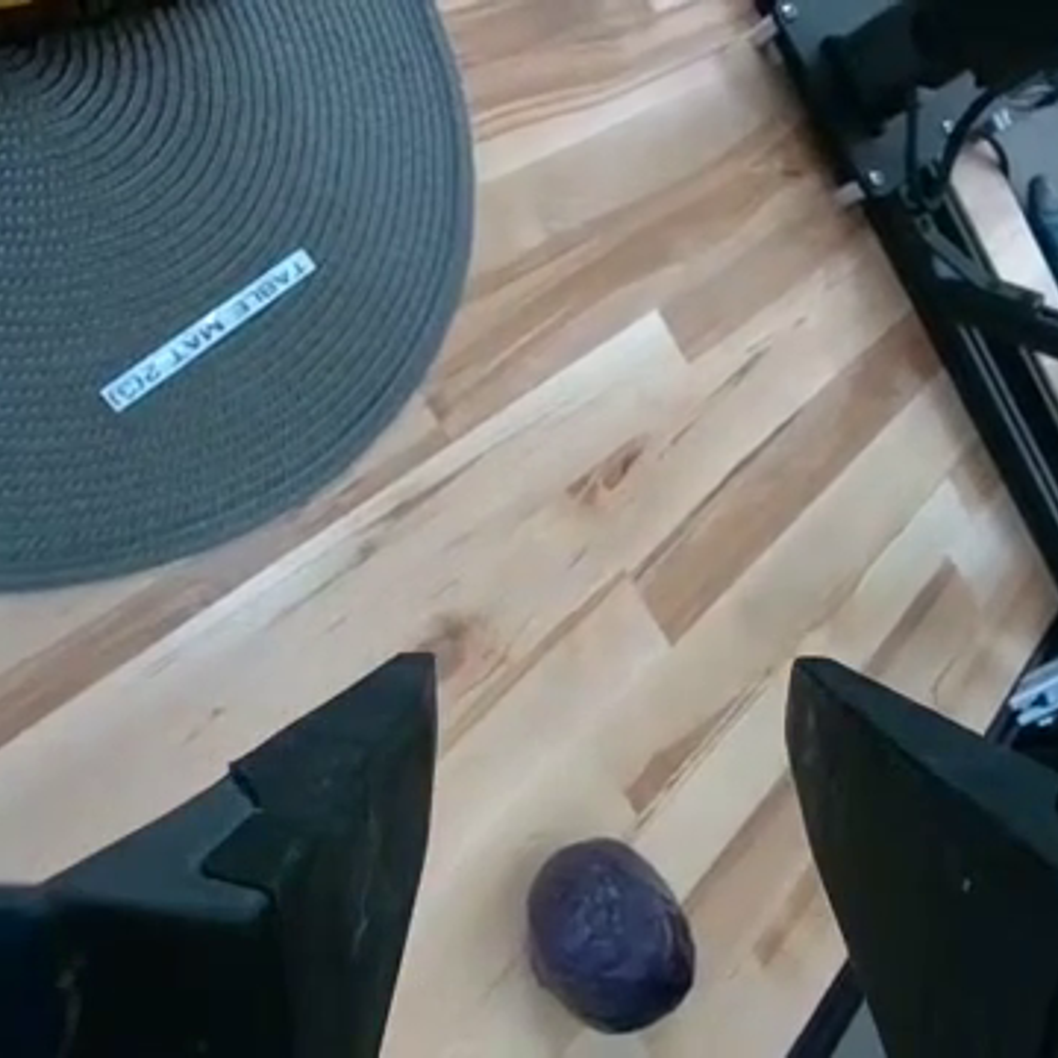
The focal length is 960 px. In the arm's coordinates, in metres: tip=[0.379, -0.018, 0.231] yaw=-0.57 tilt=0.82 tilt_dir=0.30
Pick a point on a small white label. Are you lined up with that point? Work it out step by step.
Small white label: at (210, 333)
Where the gripper would land if lowered straight down: (151, 750)
Offset right in the picture ≈ 0.005 m
Offset up in the picture ≈ 0.144 m
Picture right, in the arm's axes = (cos(yaw), sin(yaw)) = (cos(-0.57), sin(-0.57)) = (0.842, -0.540)
Picture up, in the arm's axes = (-sin(yaw), cos(yaw)) = (0.540, 0.842)
Move = offset right · picture right + offset up · picture up = 0.005 · (0.842, -0.540) + 0.144 · (0.540, 0.842) = (0.082, 0.119) m
Goal = tip + move = (0.379, -0.018) + (0.082, 0.119) = (0.461, 0.101) m
Length of the move = √(0.082² + 0.119²) = 0.145 m
Lined up (within 0.02 m)? 0.145 ≥ 0.02, so no
